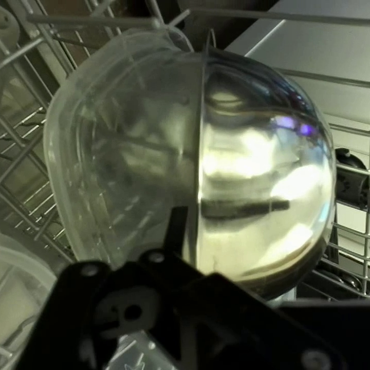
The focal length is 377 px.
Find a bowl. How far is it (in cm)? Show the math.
Location: (266, 170)
Opposite edges: (44, 126), (335, 187)
Span in the image = √((335 − 44)² + (187 − 126)²) = 297 px
Real span ≈ 15.4 cm
Distance from the camera = focal length × real span ÷ span in the image = 377 × 15.4 ÷ 297 = 19.5 cm
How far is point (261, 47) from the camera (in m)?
0.969
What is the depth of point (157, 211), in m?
0.173
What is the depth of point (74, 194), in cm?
17.6
